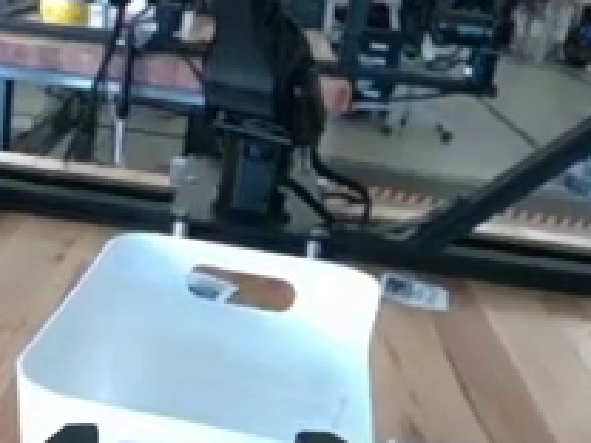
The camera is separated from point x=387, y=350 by 604 millimeters.
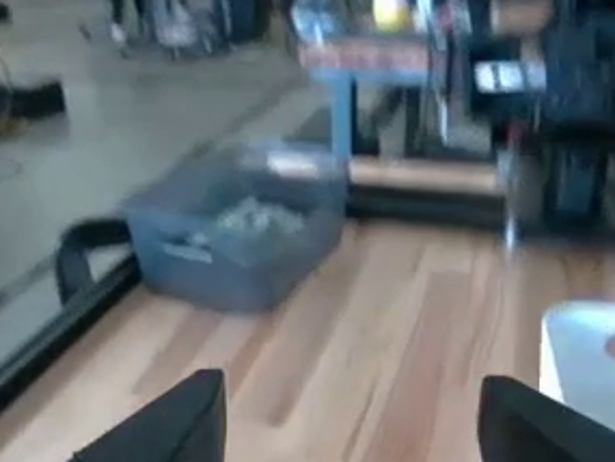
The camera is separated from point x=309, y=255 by 617 millimeters.
